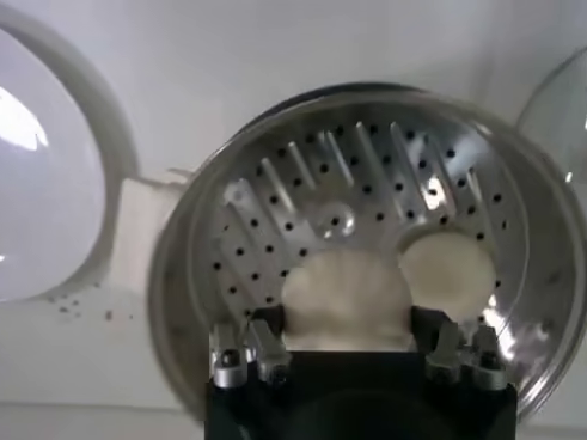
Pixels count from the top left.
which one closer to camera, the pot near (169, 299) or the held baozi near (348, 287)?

The held baozi

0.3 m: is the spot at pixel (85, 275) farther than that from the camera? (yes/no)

Yes

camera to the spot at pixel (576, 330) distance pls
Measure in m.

About 0.254 m

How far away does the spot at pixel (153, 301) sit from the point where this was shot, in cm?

About 26.9 cm

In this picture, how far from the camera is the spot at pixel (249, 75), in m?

About 0.415 m

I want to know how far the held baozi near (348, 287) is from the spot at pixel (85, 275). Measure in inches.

About 16.0 in

